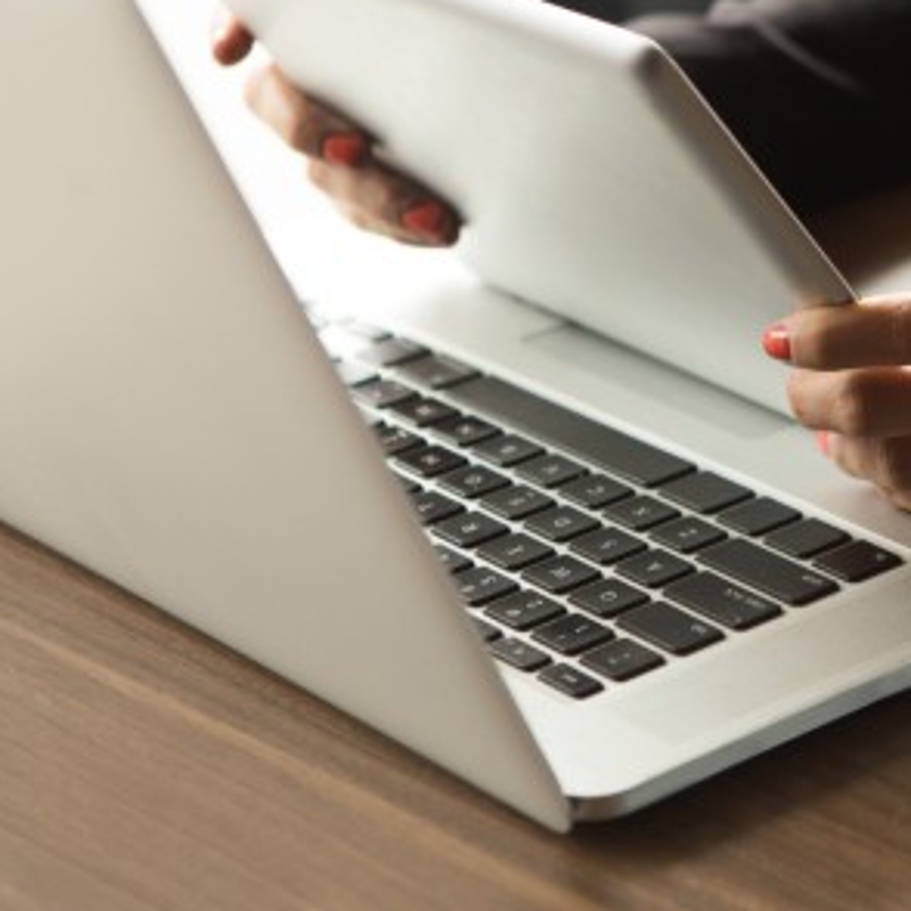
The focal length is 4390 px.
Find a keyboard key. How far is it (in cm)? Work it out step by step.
Pixel: (571, 432)
Endpoints: (457, 385), (680, 475)
Apparent span = √((680 − 457)² + (475 − 385)²) = 240 px
True span ≈ 8.4 cm
Distance from the camera = focal length × true span / apparent span = 4390 × 8.4 / 240 = 153.7 cm
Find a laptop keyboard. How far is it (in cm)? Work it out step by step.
Pixel: (580, 522)
Endpoints: (314, 323), (816, 602)
Apparent span = √((816 − 314)² + (602 − 323)²) = 574 px
True span ≈ 19.0 cm
Distance from the camera = focal length × true span / apparent span = 4390 × 19.0 / 574 = 145.3 cm
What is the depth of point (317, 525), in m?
1.30
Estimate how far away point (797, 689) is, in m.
1.36
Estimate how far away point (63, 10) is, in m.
1.27
